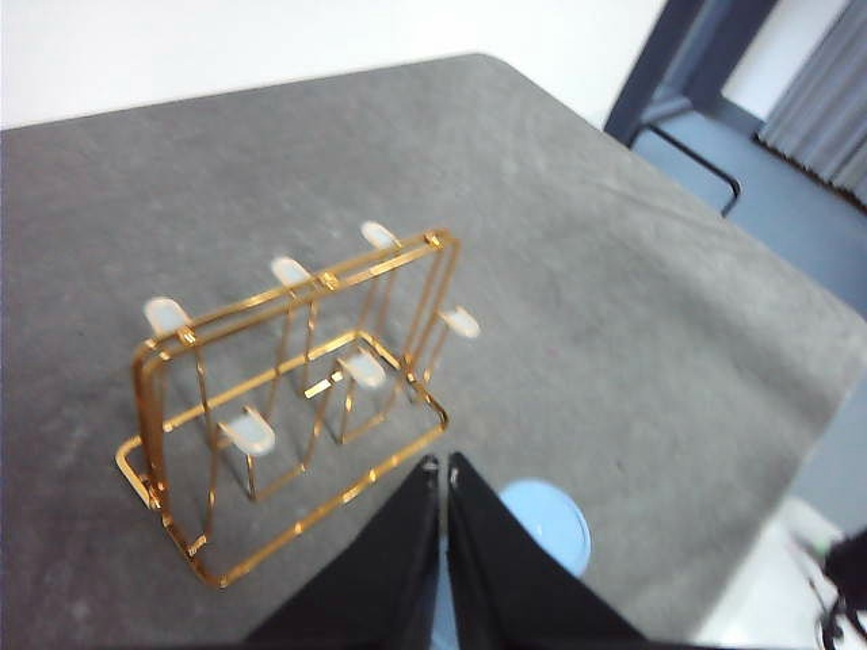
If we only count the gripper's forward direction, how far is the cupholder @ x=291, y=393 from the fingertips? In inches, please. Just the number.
14.4
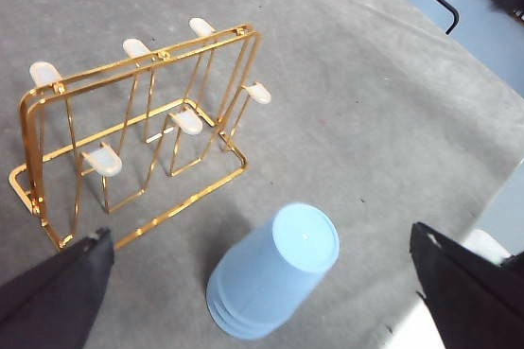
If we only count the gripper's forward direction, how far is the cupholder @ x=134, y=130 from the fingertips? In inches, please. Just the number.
15.3
